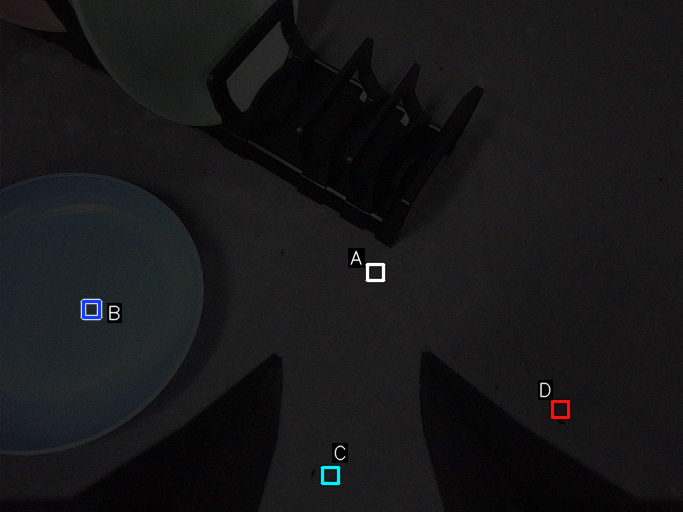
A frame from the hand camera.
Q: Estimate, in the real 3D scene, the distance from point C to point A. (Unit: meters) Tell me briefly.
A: Straight line: 0.152 m.
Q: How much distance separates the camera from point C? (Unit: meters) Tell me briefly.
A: Close to 0.332 m.
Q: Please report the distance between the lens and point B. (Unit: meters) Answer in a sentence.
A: The camera is 0.352 m from point B.
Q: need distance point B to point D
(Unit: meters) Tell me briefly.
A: Roughly 0.354 m in a straight line.
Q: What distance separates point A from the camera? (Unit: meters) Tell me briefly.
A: 0.388 m.
